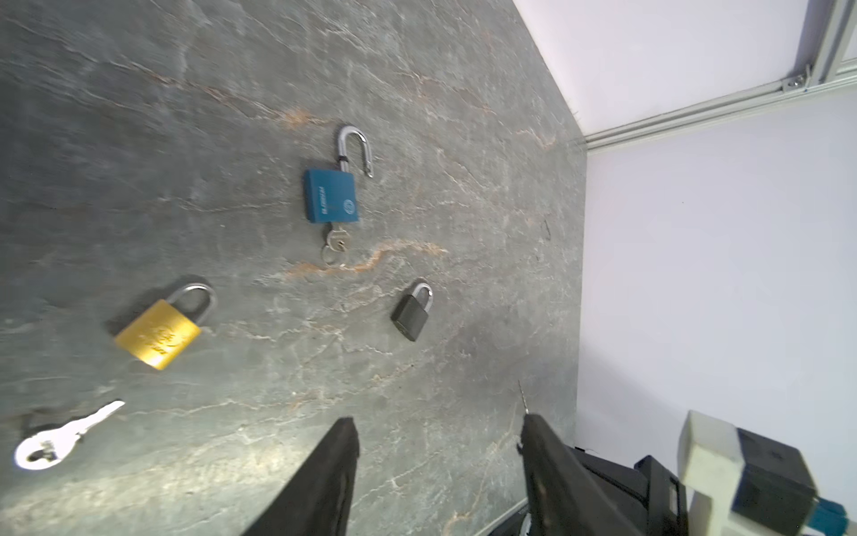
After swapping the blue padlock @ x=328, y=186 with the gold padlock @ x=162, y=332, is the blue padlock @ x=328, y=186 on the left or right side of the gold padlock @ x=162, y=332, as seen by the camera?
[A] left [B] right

[A]

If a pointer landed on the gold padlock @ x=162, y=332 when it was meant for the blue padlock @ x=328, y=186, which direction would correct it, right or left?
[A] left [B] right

[B]

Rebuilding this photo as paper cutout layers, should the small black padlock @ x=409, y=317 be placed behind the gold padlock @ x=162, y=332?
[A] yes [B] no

[A]

